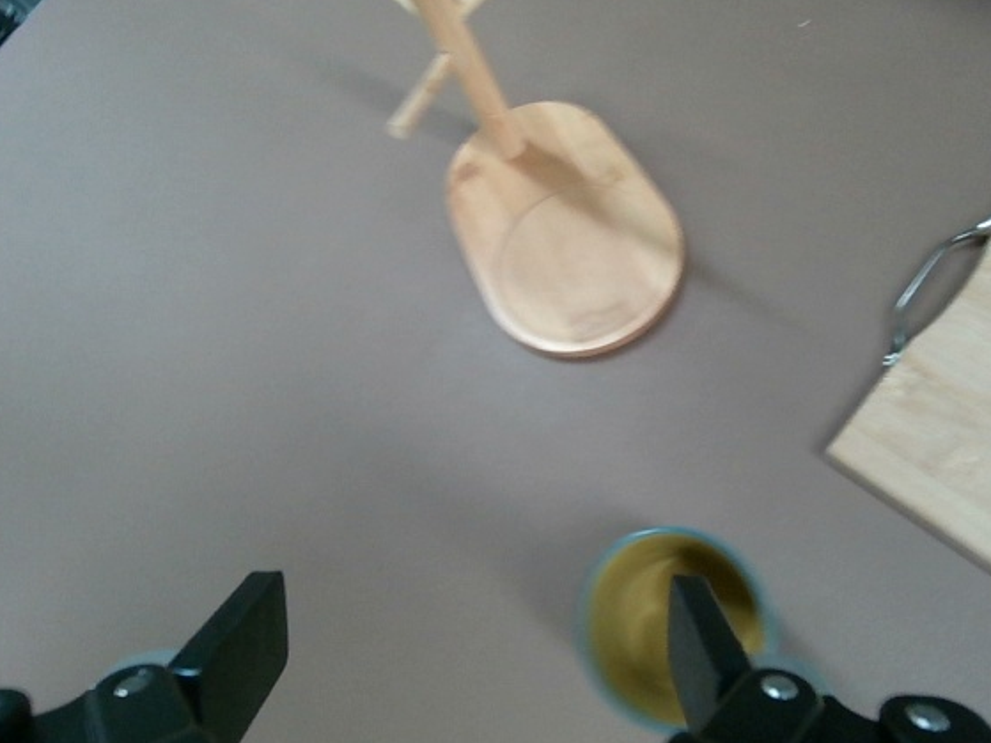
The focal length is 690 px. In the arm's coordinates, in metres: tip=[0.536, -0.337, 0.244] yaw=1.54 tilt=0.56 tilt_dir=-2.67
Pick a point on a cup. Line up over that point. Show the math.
Cup: pixel (623, 607)
Where the gripper would land: (609, 629)
Error right in the picture ~ 0.006 m
Error up in the picture ~ 0.009 m
Picture right, in the arm's axes = (cos(yaw), sin(yaw)) = (cos(1.54), sin(1.54)) = (0.031, 1.000)
Picture up, in the arm's axes = (-sin(yaw), cos(yaw)) = (-1.000, 0.031)
Move = error right * picture right + error up * picture up = 0.006 * (0.031, 1.000) + 0.009 * (-1.000, 0.031) = (-0.009, 0.006) m
Goal = tip + move = (0.536, -0.337) + (-0.009, 0.006) = (0.527, -0.331) m
Length of the move = sqrt((-0.009)**2 + 0.006**2) = 0.011 m
Lined up before moving (within 0.02 m)? 0.011 < 0.02, so yes
